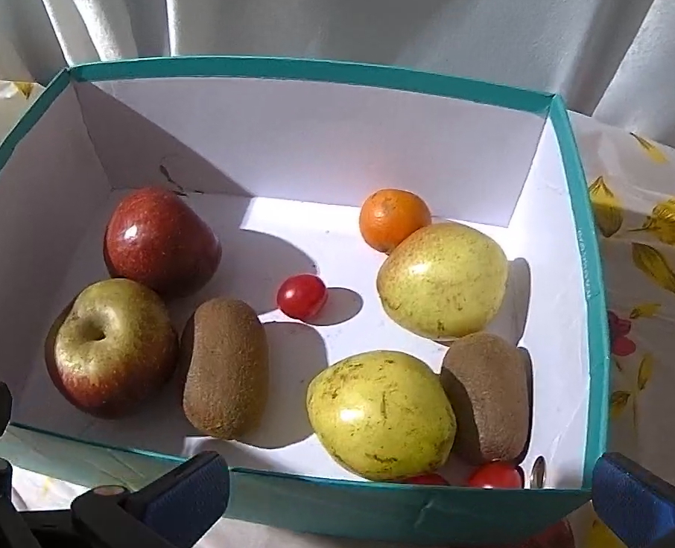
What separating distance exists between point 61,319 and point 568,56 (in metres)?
0.378

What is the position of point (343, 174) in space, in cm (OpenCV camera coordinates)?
(0.3, -6.0, 33.5)

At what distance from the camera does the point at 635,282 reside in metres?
0.321

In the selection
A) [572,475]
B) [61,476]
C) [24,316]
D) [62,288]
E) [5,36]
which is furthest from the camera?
[5,36]

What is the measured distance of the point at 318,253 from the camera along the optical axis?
336 millimetres

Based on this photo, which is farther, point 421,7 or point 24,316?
point 421,7

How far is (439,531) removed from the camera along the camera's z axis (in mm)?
201

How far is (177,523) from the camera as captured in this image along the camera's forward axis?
9.5 centimetres

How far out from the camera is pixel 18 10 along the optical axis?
400 mm

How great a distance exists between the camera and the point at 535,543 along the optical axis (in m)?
0.232

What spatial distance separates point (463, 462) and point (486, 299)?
8.1 centimetres

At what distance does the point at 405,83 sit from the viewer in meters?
0.277

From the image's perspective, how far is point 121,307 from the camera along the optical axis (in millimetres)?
250

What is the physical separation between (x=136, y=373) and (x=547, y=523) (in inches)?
7.33

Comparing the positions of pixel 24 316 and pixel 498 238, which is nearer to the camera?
pixel 24 316

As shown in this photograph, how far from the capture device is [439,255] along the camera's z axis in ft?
0.875

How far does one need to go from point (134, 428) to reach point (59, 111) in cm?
18.9

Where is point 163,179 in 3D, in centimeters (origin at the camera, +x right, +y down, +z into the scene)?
(-11.9, -6.5, 36.4)

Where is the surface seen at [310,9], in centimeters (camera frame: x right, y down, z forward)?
(-2.4, -19.3, 37.5)

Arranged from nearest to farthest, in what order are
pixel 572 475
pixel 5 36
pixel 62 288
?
1. pixel 572 475
2. pixel 62 288
3. pixel 5 36

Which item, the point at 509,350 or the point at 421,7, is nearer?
the point at 509,350

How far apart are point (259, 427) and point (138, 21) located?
31.7cm

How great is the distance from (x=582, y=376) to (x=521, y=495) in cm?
5.8
